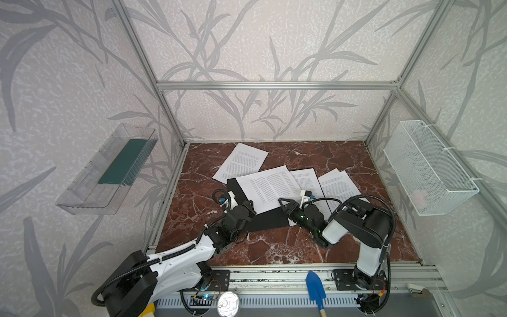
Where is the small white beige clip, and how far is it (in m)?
(412, 288), 0.722 m
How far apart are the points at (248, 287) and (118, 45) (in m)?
1.050
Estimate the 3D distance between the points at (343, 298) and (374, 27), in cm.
107.3
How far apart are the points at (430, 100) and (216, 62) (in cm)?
94.7
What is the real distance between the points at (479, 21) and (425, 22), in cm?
19.0
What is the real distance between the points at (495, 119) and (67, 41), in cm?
127.7
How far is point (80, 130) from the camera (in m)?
0.594
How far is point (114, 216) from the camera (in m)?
0.734
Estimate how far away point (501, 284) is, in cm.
57.3
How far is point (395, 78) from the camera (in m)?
0.956
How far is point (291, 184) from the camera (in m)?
0.995
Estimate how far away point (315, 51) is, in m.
0.868
